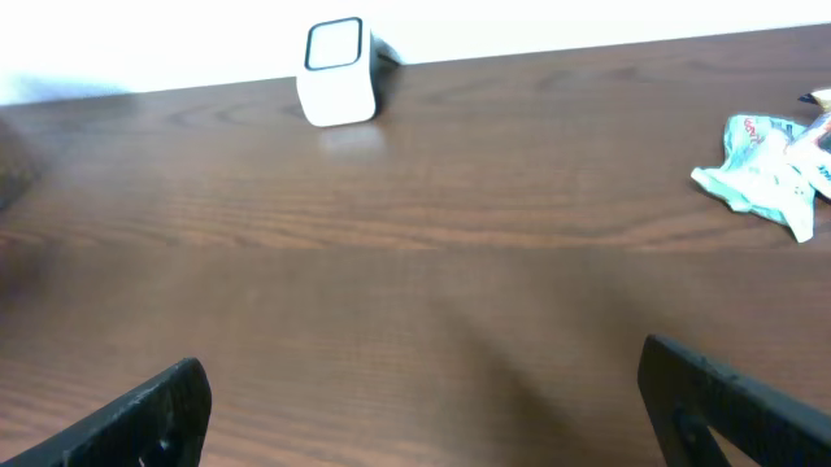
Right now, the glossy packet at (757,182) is 338 millimeters from the gripper tips.
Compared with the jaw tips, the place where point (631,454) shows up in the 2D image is lower.
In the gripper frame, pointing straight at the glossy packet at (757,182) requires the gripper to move down.
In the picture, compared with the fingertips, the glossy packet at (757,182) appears higher.
